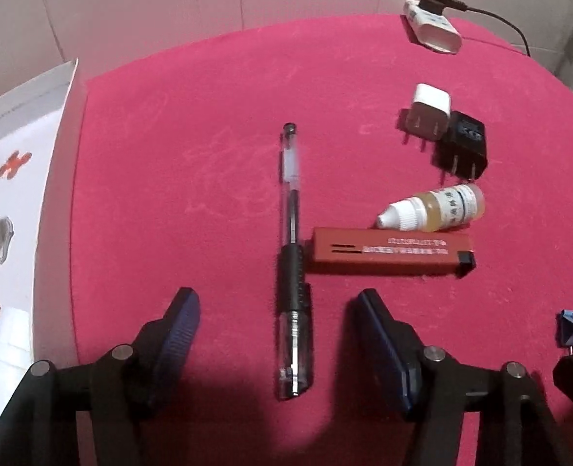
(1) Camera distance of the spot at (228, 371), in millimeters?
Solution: Approximately 109 millimeters.
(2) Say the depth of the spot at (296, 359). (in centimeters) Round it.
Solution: That's 10 centimeters.
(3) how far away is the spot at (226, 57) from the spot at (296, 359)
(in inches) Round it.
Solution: approx 10 inches
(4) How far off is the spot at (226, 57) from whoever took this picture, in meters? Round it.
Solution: 0.24 meters or so.
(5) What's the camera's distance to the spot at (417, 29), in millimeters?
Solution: It's 262 millimeters away.
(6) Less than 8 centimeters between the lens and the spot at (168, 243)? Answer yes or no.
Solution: No.
